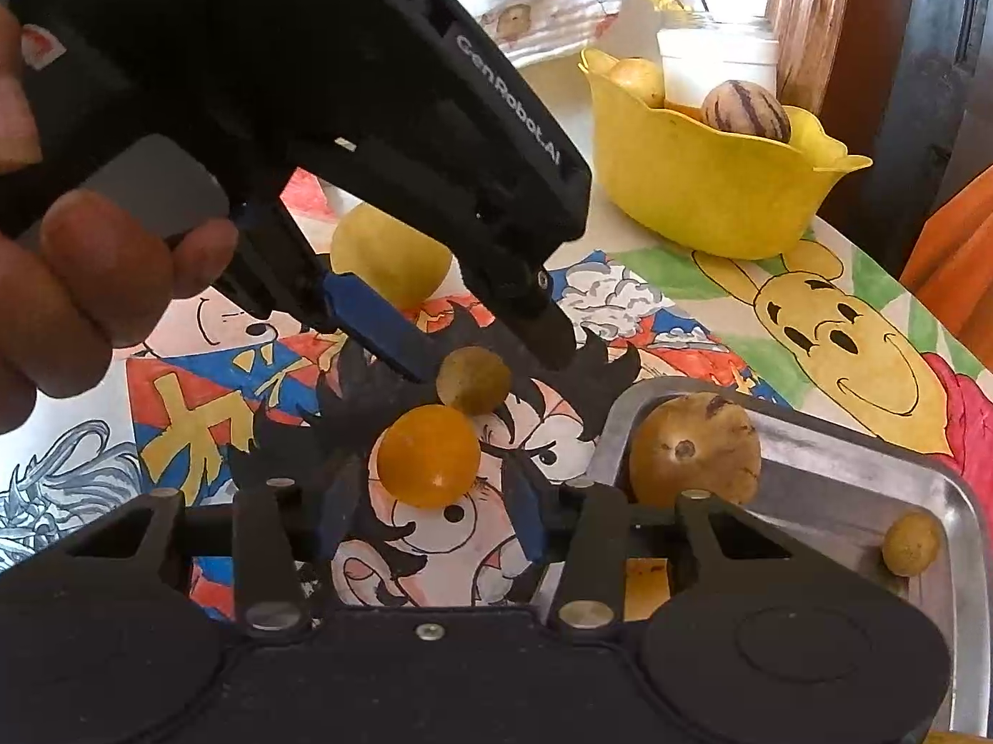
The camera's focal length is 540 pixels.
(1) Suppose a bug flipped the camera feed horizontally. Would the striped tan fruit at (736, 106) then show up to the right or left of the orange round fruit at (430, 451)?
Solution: left
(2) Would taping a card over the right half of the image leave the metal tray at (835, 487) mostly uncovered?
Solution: no
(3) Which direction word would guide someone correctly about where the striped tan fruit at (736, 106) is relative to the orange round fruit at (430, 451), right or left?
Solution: right
